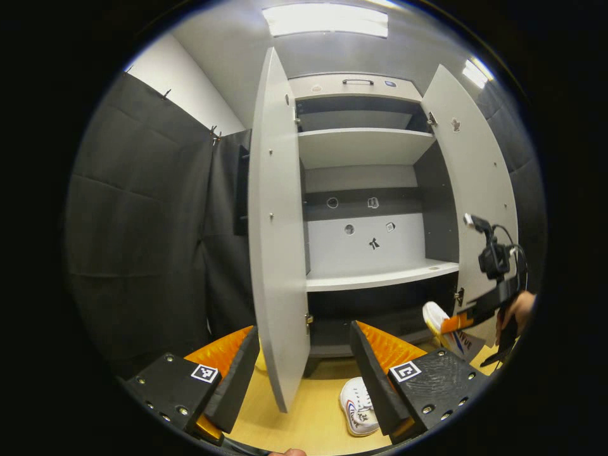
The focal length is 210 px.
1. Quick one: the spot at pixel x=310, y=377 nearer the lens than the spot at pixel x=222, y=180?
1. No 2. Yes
2.
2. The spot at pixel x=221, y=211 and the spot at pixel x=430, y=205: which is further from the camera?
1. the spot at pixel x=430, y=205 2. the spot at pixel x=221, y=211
2.
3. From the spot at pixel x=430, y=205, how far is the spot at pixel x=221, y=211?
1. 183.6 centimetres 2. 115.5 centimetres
2.
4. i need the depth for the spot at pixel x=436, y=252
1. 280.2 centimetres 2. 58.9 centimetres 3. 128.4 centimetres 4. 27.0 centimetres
2.
